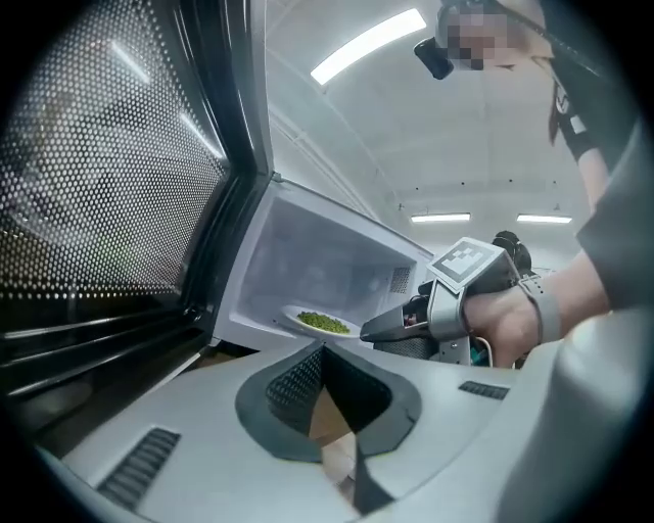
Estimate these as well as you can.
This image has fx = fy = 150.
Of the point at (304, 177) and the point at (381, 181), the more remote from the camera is the point at (381, 181).
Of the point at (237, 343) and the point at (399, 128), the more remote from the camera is the point at (399, 128).
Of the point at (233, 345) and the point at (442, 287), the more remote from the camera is the point at (233, 345).
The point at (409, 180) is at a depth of 2.99 meters.
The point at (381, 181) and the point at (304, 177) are 1.70 meters apart.
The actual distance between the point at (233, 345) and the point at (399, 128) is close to 3.33 meters.
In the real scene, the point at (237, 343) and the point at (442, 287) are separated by 0.24 meters, point to point.
